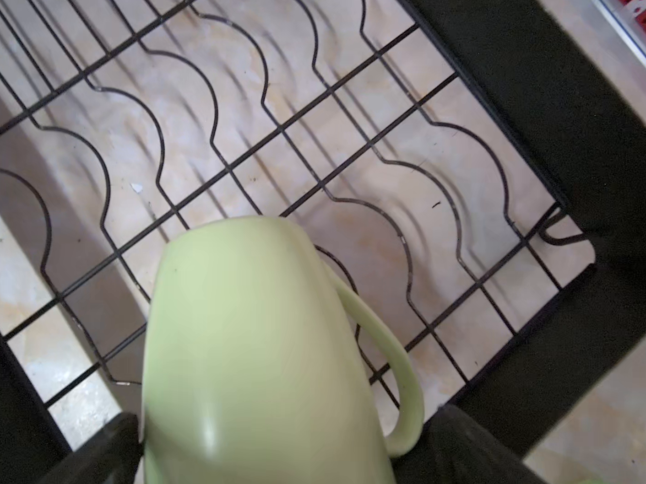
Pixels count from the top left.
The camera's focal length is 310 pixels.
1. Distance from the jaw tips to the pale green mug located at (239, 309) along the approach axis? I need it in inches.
0.4 inches forward.
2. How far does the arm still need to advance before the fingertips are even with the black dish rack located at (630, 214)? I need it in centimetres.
About 8.6 centimetres along the axis.
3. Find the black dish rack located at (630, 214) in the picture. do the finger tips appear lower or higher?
The finger tips are lower in the picture.
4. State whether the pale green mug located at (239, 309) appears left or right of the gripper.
Left, as far as I can tell.
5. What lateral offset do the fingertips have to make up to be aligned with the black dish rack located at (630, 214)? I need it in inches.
From here, 6.8 inches to the right.
